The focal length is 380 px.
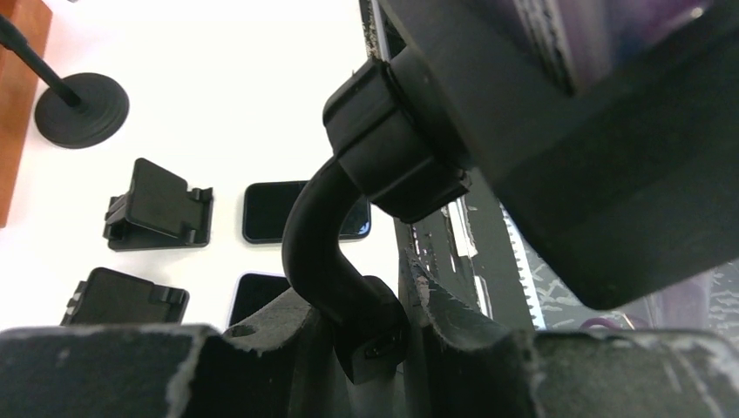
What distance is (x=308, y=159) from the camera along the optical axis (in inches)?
19.03

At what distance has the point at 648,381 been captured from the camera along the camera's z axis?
32 millimetres

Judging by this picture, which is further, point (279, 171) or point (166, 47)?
point (166, 47)

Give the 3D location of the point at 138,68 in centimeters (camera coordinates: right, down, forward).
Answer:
(-33.5, -20.1, 52.9)

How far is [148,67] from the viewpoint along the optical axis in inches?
20.83

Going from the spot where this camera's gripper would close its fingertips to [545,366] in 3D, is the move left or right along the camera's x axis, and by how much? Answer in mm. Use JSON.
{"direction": "right", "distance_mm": 17}

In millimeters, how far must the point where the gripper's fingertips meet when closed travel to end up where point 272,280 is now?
298

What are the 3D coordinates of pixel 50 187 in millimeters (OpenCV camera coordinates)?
(-402, -28, 461)

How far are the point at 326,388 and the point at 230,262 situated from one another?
14.82 inches

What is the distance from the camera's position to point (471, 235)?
449mm

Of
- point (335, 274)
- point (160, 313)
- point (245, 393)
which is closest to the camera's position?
point (245, 393)

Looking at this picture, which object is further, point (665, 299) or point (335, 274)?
point (665, 299)

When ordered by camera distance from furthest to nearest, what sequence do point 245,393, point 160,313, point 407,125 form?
point 160,313 > point 407,125 > point 245,393

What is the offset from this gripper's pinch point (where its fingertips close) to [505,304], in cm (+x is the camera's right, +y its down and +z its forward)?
(14.8, 8.7, 27.2)

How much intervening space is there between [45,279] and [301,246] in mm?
497

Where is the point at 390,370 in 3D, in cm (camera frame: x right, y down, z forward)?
(0.4, 4.7, 10.9)

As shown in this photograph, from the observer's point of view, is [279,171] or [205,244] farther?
[279,171]

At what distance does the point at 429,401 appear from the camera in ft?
0.231

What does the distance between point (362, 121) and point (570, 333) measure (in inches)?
1.95

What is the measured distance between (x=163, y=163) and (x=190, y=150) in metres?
0.036

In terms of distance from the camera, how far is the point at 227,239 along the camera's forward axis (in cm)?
44.3

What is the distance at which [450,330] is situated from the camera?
2.86 inches

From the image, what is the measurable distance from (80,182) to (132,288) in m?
0.198

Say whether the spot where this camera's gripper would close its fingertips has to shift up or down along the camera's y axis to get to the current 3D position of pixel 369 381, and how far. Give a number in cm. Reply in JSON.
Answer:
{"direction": "down", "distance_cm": 3.1}

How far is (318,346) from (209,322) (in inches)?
15.07

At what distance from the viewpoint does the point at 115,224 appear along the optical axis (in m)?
0.425

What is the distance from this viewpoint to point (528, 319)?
0.416 meters
